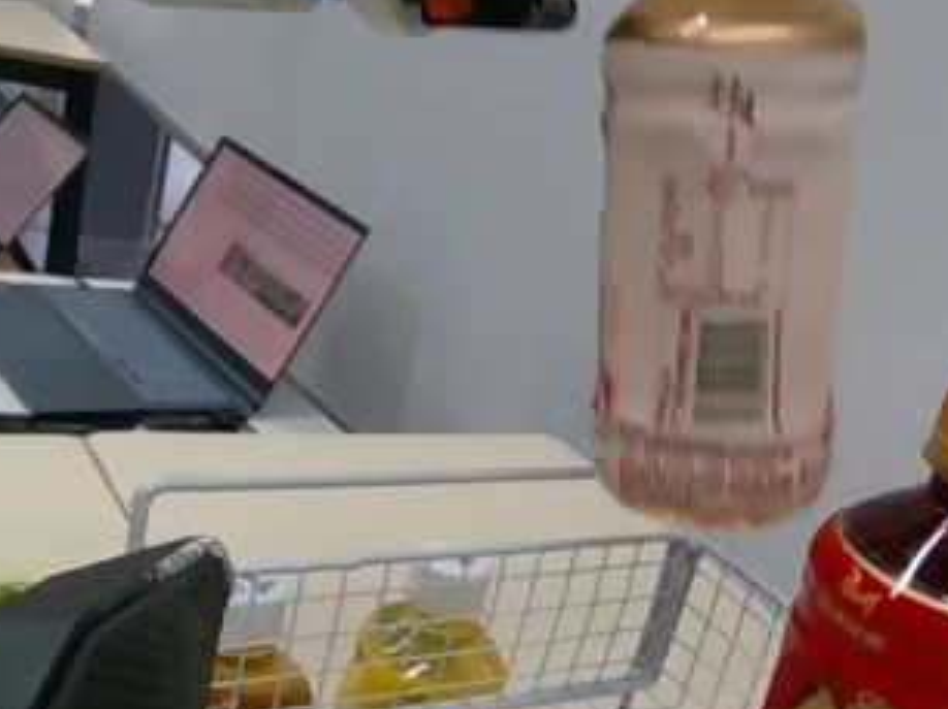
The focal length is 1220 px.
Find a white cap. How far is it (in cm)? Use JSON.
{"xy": [453, 583], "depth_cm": 45.7}
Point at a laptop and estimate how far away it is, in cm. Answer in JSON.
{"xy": [190, 342], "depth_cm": 112.8}
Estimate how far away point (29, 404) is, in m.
0.982
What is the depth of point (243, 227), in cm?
114.6
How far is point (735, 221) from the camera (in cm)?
27.4
